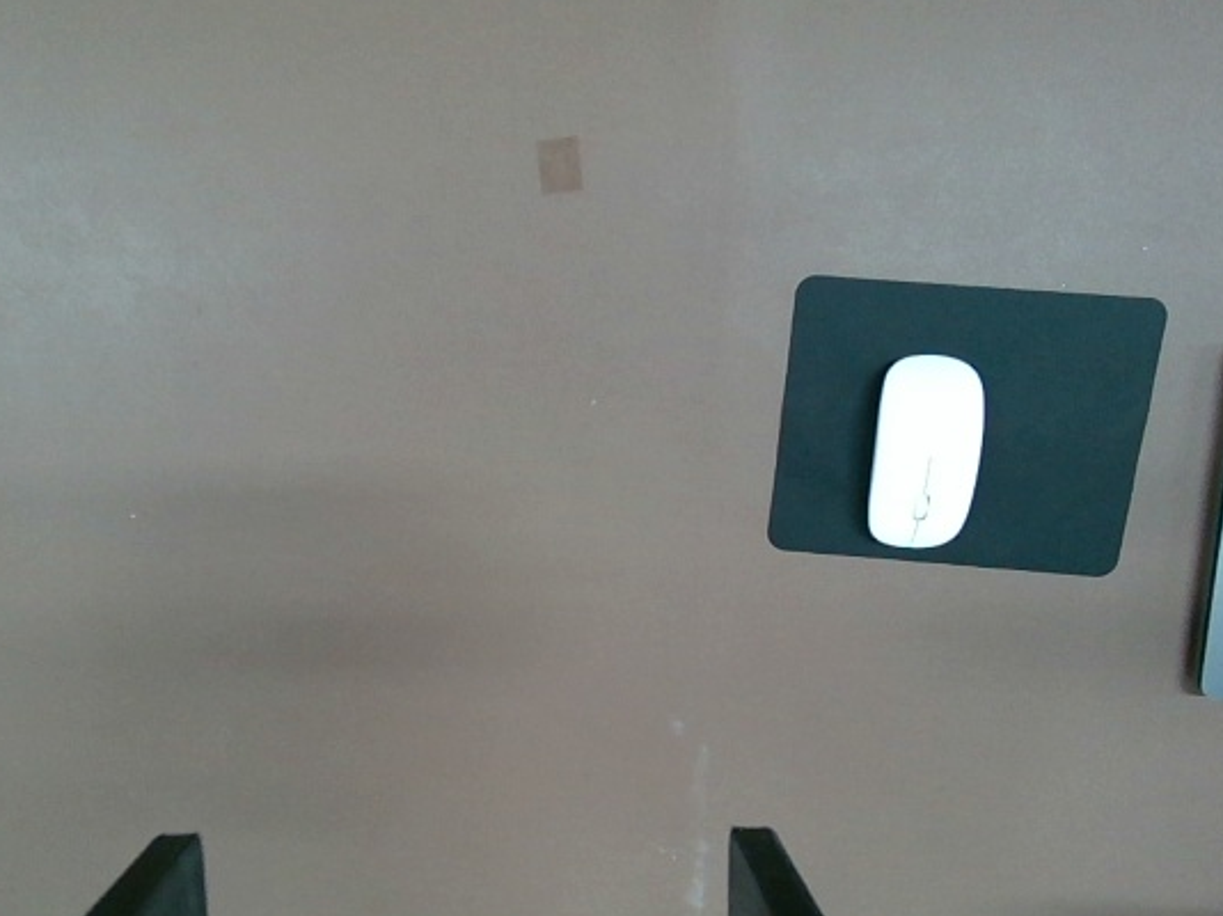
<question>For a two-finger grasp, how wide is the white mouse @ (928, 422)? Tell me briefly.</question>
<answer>The white mouse @ (928, 422) has a width of 5.9 cm.</answer>
